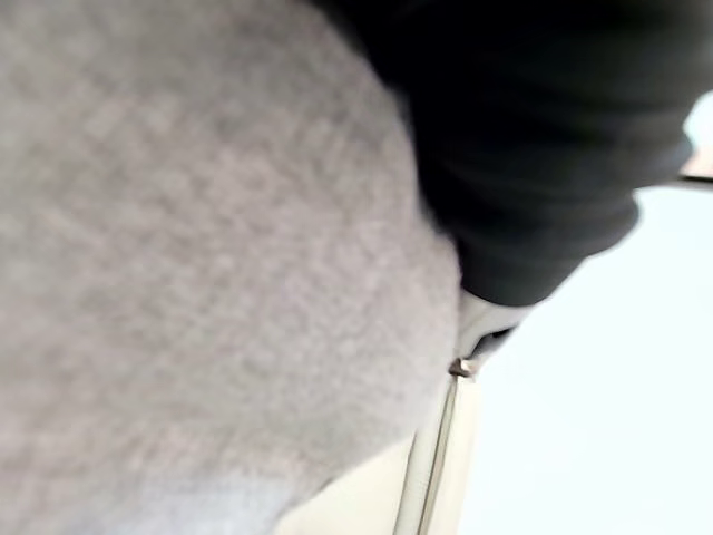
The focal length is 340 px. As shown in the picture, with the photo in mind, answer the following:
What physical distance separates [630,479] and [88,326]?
0.96m

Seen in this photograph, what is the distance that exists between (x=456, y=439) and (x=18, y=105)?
0.71 m

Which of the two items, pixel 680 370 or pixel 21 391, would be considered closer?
pixel 21 391

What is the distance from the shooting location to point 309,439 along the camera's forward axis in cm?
7.0

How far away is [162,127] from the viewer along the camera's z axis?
0.125 ft

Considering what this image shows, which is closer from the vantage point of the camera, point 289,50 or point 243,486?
point 289,50

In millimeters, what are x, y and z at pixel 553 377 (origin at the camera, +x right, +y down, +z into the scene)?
(434, 232, 777)

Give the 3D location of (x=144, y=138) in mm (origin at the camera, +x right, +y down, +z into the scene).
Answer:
(-25, -16, 38)

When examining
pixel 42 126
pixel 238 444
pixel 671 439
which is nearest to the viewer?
pixel 42 126

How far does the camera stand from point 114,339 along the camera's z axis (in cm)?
4.2

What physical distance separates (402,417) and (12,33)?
0.283 feet

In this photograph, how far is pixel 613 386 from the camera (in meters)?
0.74

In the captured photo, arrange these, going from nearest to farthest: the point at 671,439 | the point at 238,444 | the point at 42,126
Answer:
the point at 42,126
the point at 238,444
the point at 671,439

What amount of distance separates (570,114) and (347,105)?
0.102ft

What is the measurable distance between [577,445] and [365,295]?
0.88m

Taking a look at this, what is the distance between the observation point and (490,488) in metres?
0.75

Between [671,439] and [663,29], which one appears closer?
[663,29]

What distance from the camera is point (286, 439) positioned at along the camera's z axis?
6.7 cm

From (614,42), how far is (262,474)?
0.09m

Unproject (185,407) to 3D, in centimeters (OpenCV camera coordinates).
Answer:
(-2.7, 2.0, 5.0)

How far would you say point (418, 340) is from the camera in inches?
2.86

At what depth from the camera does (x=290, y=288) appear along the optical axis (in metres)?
0.05

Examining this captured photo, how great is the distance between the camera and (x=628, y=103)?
43 mm
